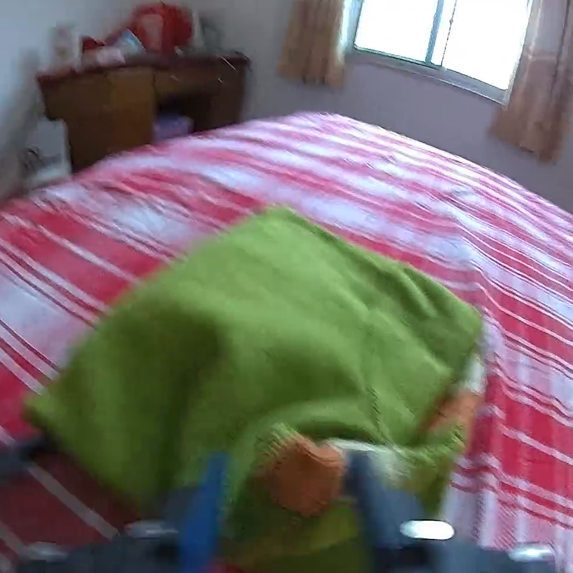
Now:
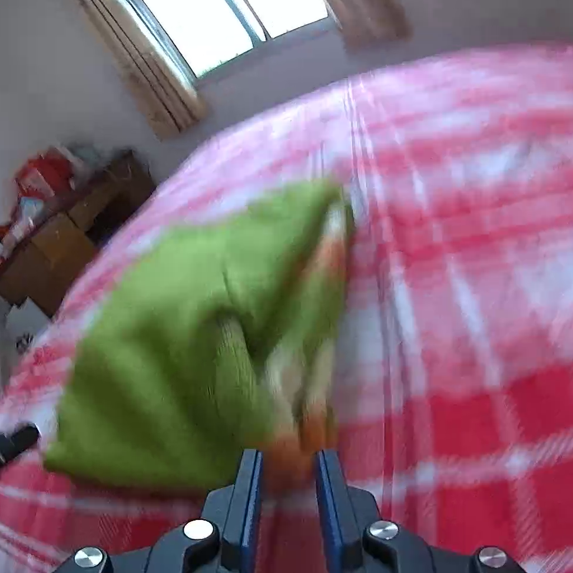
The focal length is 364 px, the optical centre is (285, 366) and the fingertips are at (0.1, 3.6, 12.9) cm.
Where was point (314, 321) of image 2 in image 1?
[427, 482]
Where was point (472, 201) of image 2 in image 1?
[554, 425]
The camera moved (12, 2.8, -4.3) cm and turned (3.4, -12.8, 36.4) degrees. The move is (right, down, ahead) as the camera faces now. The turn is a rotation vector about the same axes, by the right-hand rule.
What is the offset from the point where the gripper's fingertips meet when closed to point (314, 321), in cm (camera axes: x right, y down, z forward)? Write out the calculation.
Match in image 1: (427, 482)
Lens distortion: too large to triangulate
Depth by eye ≈ 18.0 cm
Right of the camera = (x - centre x) · depth / focal length = (314 - 285) · 18.0 / 364 = 1.4 cm
Down from the camera = (y - centre y) · depth / focal length = (321 - 366) · 18.0 / 364 = -2.2 cm
From the fingertips = (right, down, depth) - fingertips = (1.4, -2.2, 18.0) - (0.1, 3.6, 12.9) = (1.3, -5.8, 5.1) cm
Would closing now pinch that exact spot? no
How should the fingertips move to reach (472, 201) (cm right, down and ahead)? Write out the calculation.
Match in image 1: (554, 425)
Lens distortion: too large to triangulate
Depth by eye ≈ 23.1 cm
Right of the camera ≈ 14.4 cm
Down from the camera ≈ -12.7 cm
From the fingertips = (right, down, depth) - fingertips = (14.4, -12.7, 23.1) - (0.1, 3.6, 12.9) = (14.3, -16.3, 10.2) cm
Would closing now pinch that exact spot? no
